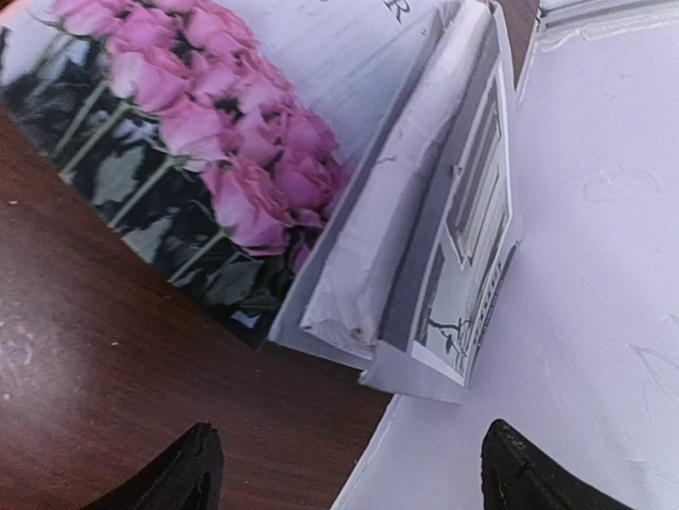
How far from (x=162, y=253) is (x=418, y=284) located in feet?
0.260

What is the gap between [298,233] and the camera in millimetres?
130

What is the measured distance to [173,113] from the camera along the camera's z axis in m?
0.102

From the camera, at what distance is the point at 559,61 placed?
1.125 ft

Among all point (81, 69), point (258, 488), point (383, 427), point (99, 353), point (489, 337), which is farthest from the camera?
point (489, 337)

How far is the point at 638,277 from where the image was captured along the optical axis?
19.2cm

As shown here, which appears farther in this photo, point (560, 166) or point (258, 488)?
point (560, 166)

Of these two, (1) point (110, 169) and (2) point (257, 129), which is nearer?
(1) point (110, 169)

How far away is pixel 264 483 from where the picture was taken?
0.587 ft

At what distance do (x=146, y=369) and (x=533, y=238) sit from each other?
289mm

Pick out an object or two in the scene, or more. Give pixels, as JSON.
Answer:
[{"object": "thin grey booklet", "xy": [467, 234]}]

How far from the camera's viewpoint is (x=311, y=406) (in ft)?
0.632

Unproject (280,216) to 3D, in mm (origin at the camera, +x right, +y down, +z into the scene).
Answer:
(-23, -13, 126)

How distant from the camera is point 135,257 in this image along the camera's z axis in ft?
0.446

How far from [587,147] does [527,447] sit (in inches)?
12.00

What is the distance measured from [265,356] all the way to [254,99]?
0.398 ft

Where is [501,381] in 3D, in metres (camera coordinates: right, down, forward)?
(0.112, 0.092, 0.229)

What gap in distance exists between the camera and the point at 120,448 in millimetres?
132
